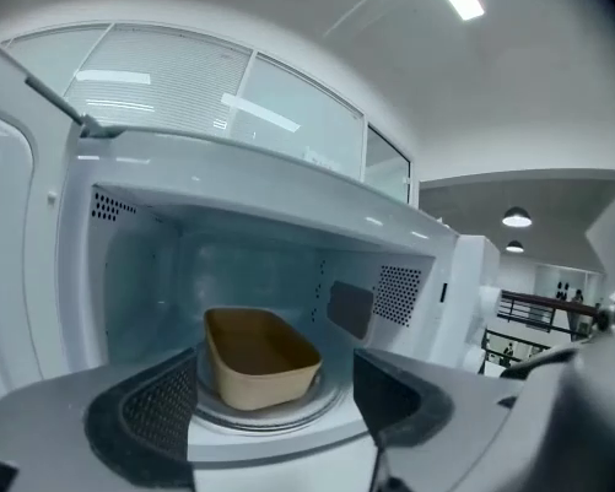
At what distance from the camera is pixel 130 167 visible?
6.7 centimetres

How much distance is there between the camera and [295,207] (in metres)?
0.106

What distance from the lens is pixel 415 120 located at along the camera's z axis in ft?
7.281

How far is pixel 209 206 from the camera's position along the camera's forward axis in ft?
0.325

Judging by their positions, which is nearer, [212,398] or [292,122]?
[212,398]

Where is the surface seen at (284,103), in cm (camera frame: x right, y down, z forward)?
(-13.1, -100.8, 114.4)

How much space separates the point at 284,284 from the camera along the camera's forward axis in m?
0.394

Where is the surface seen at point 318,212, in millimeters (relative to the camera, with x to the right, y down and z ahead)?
(7, -20, 113)

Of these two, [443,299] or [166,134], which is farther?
[443,299]

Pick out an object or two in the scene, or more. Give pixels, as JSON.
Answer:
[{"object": "round glass plate", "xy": [265, 418]}, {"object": "food container", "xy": [260, 358]}]

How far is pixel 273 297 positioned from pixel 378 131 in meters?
2.046

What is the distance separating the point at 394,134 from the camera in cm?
188.5

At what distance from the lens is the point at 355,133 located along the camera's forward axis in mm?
1544

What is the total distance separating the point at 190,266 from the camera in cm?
29.6

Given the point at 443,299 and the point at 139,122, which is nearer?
the point at 443,299

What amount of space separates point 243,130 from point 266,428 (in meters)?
1.273

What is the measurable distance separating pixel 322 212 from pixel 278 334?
0.670ft

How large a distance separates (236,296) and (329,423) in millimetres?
280
